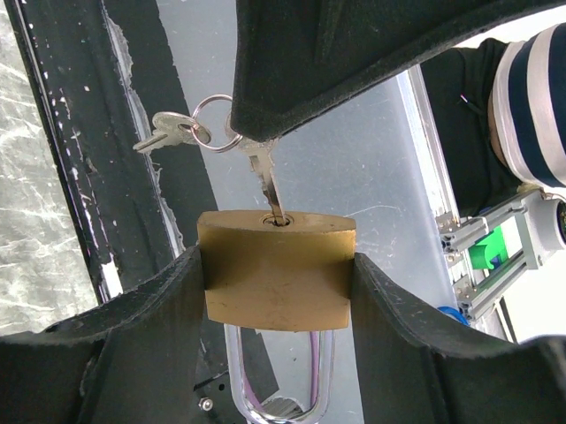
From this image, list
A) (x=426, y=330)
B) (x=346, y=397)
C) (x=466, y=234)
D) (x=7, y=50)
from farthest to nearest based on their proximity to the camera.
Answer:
(x=466, y=234), (x=346, y=397), (x=7, y=50), (x=426, y=330)

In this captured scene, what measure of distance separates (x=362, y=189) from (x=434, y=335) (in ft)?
1.536

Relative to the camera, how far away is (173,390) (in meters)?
0.098

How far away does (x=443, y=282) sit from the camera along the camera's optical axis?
0.621 meters

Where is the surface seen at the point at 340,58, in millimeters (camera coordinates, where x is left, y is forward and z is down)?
(-14, 91, -37)

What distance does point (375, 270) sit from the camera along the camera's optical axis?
4.58 inches

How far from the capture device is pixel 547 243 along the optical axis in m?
0.756

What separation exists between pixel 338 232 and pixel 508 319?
2796 millimetres

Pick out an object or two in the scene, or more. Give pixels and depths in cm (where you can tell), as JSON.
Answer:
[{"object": "like key", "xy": [165, 132]}, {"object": "thin silver key", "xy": [265, 181]}, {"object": "brass padlock", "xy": [277, 269], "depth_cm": 13.4}]

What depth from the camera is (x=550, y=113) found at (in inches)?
28.44

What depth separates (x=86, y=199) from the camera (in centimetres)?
32.3

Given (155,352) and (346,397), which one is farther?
(346,397)

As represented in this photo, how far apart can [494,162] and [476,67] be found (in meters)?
0.229

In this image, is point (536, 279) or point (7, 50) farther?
point (536, 279)

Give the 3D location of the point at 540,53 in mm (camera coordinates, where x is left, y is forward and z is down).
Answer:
(-532, 761, -328)

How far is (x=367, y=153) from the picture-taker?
1.794 ft

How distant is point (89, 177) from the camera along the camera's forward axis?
0.326 m

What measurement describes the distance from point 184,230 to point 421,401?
1.063 feet
